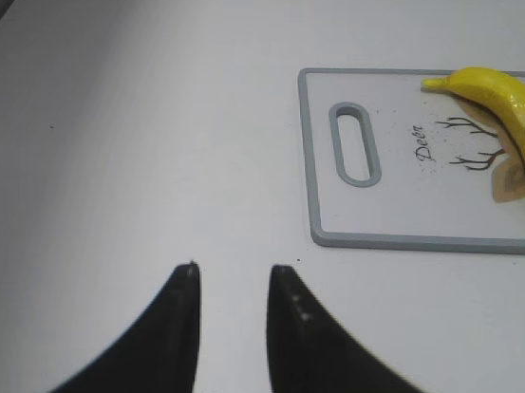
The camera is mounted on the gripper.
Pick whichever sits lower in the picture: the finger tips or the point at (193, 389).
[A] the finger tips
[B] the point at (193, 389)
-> B
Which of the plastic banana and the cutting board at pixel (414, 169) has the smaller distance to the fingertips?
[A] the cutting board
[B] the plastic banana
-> A
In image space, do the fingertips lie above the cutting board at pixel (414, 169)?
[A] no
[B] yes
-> A
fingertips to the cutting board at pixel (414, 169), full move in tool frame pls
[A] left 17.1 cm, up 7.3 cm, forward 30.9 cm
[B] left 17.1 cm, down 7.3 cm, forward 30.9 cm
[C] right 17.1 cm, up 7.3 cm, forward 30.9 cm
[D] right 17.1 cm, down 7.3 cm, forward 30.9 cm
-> D
